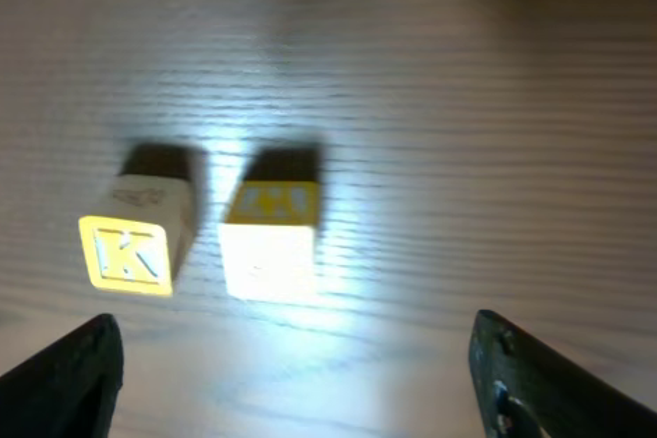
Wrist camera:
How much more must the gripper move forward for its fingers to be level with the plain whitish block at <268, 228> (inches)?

around 2.0 inches

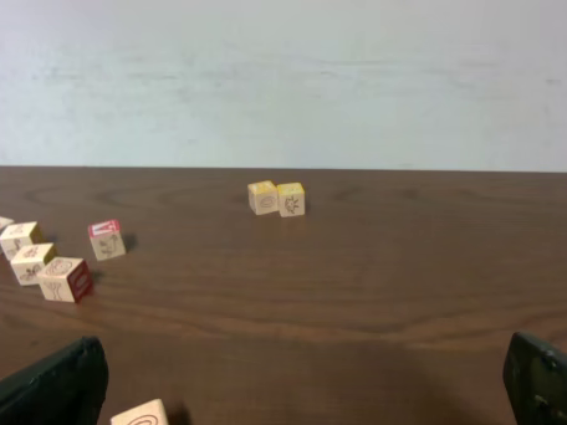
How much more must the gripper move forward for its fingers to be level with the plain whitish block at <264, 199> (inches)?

around 14.7 inches

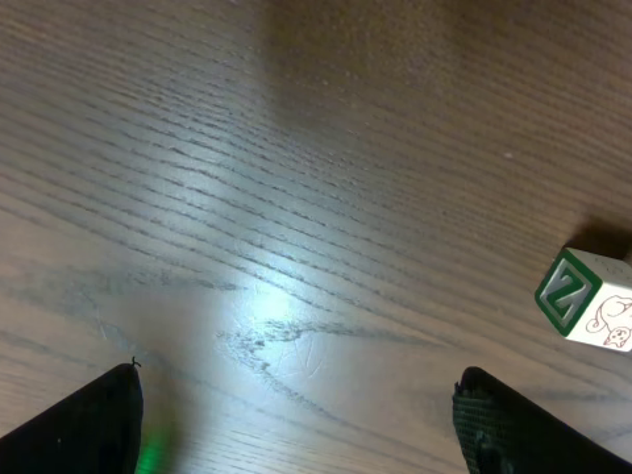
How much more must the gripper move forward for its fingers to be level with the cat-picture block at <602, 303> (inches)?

around 2.7 inches

